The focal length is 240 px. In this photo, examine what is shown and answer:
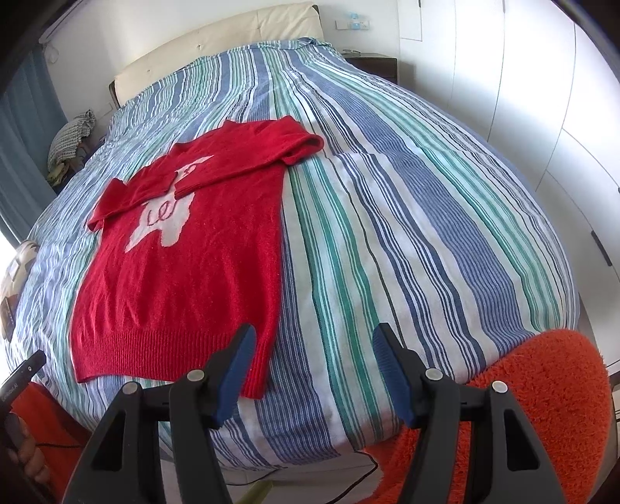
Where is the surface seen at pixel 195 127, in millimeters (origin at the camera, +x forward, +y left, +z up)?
(520, 320, 377)

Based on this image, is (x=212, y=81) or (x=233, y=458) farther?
(x=212, y=81)

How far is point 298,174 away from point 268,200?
0.227 ft

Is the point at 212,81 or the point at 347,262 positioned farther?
the point at 212,81

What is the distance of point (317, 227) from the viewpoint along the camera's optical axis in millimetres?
239

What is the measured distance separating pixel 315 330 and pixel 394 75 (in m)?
1.80

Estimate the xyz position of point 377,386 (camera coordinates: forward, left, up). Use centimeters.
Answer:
(15.3, -4.8, -8.9)

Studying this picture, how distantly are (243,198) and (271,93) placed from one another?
553mm

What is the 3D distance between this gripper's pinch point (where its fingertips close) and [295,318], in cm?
6.1

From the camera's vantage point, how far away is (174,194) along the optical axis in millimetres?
302

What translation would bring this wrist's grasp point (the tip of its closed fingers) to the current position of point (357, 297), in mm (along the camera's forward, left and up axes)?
(61, -35, 9)

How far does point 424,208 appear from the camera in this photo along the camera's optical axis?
23.3cm

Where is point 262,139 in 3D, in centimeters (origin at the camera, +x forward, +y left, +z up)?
(35.4, 8.2, 20.9)

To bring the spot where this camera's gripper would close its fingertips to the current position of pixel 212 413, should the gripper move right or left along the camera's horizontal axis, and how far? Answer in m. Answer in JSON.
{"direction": "left", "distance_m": 0.032}

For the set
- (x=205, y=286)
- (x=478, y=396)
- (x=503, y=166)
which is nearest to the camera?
(x=478, y=396)

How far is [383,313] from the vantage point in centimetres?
17.9

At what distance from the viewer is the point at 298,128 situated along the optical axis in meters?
0.34

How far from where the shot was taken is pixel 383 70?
115.6 centimetres

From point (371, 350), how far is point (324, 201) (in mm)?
167

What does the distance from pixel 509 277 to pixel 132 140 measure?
130.9 centimetres

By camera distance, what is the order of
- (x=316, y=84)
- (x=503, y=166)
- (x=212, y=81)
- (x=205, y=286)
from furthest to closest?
1. (x=212, y=81)
2. (x=316, y=84)
3. (x=503, y=166)
4. (x=205, y=286)

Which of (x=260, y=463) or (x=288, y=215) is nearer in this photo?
(x=260, y=463)

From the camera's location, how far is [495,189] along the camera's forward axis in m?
0.23

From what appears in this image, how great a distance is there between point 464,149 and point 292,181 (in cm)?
27.2

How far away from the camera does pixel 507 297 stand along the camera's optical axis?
0.16 meters

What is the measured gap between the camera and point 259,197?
0.879 feet

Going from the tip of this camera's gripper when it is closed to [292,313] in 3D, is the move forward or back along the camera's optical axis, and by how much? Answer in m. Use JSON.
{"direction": "forward", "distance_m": 0.062}
